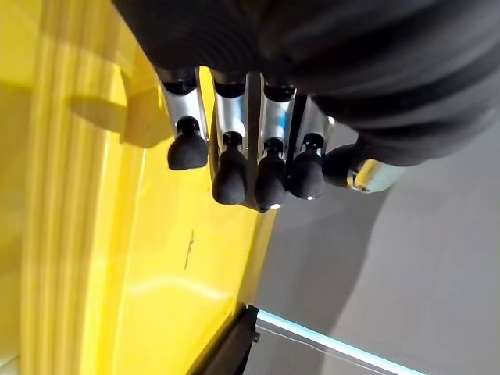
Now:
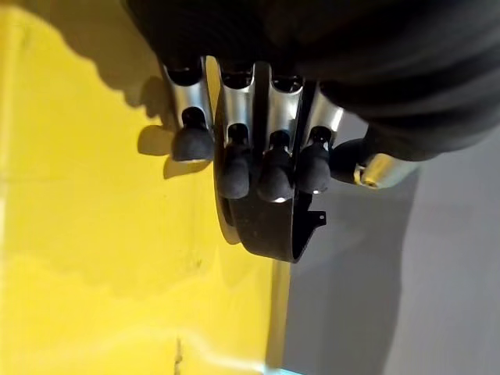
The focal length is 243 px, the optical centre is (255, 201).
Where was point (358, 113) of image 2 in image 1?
on the gripper
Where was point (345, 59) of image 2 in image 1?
on the gripper
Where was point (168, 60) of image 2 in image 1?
on the gripper
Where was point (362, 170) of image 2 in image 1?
on the gripper
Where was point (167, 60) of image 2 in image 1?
on the gripper
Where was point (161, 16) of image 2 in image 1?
on the gripper
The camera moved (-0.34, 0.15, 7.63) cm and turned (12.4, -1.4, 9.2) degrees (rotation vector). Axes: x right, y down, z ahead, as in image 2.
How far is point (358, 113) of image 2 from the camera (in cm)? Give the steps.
Same point in image 1: it moves with the camera, so can't triangulate
Depth by eye ≈ 6.4 cm
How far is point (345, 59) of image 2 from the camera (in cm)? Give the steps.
Same point in image 1: it moves with the camera, so can't triangulate
Depth by eye ≈ 5.0 cm
